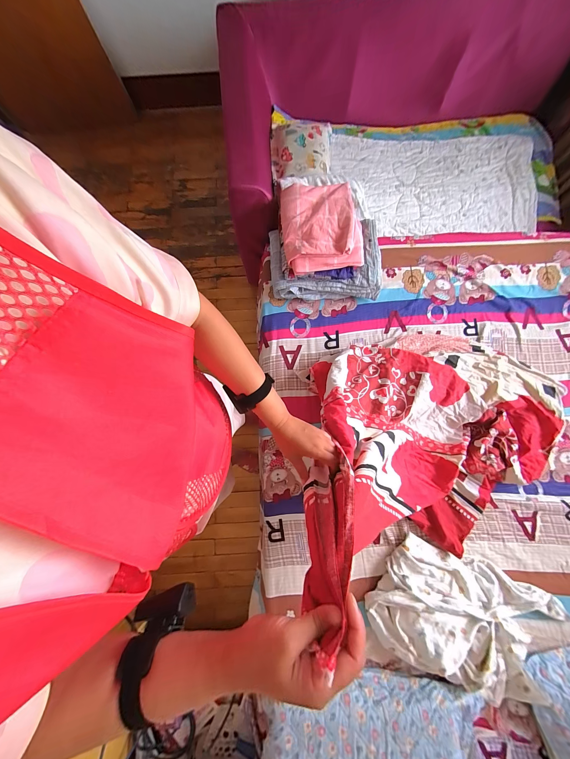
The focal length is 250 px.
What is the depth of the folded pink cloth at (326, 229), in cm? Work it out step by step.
Opposite edges: (300, 183), (300, 276)
Physical span ≈ 33.9 cm
Span in pixels = 276 − 183 = 93 px
Distance = focal length × physical span / span in pixels = 250 × 33.9 / 93 = 91.1 cm
